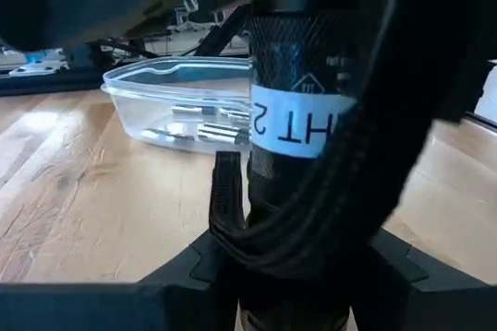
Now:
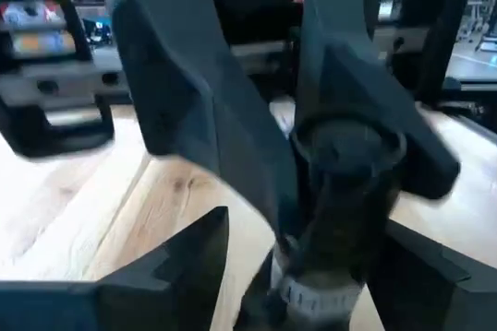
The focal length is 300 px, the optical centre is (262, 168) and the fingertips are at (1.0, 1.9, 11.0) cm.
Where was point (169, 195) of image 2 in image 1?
[49, 193]
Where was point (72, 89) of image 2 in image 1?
out of view
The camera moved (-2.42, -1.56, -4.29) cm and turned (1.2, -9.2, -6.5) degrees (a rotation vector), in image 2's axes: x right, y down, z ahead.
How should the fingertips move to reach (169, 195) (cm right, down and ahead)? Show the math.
Match in image 1: (49, 193)
Lens distortion: small
Without the rotation = (49, 193) rotated by (-1.2, 9.2, 6.5) degrees = (113, 177)
Parallax in x = 113 - 169 = -56 px
Pixels from centre = 113 - 262 = -149 px
Depth = (focal length * move right - pixels from centre * move ahead) / parallax = (300 * (-2.42) - (-149) * (-4.29)) / (-56) = (-726 - 639.21) / (-56) = -1365.21 / (-56) = 24.4 cm
Right of the camera = (x - centre x) * depth / focal length = (169 - 262) * 24.4 / 300 = -7.6 cm
Down from the camera = (y - centre y) * depth / focal length = (195 - 168) * 24.4 / 300 = 2.2 cm
From the fingertips = (right, down, depth) - fingertips = (-7.6, 2.2, 24.4) - (1.0, 1.9, 11.0) = (-8.6, 0.3, 13.4) cm
If I closed now, would that point be between the fingertips? no
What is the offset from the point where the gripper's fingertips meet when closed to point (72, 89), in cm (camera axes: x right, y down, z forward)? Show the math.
Match in image 1: out of view, so can't triangulate
Depth by eye ~ 11.6 cm
Right of the camera = (x - centre x) * depth / focal length = (72 - 262) * 11.6 / 300 = -7.3 cm
Down from the camera = (y - centre y) * depth / focal length = (89 - 168) * 11.6 / 300 = -3.1 cm
From the fingertips = (right, down, depth) - fingertips = (-7.3, -3.1, 11.6) - (1.0, 1.9, 11.0) = (-8.3, -5.0, 0.6) cm
If I closed now, would that point be between the fingertips? no
